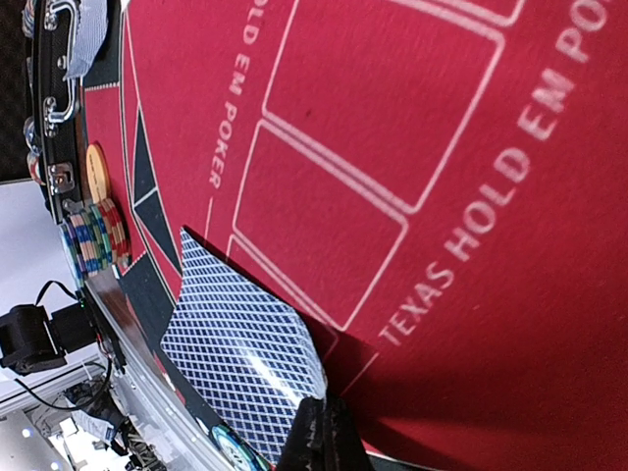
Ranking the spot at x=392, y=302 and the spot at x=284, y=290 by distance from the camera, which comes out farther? The spot at x=284, y=290.
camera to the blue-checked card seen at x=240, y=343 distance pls 0.107 m.
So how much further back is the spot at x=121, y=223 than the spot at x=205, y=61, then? 0.081 m.
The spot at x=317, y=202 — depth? 0.074 m.
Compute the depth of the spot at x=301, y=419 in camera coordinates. 0.077 m.
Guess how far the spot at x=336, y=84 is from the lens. 0.063 m.
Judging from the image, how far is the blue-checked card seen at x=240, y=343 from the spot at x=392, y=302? 0.061 m.
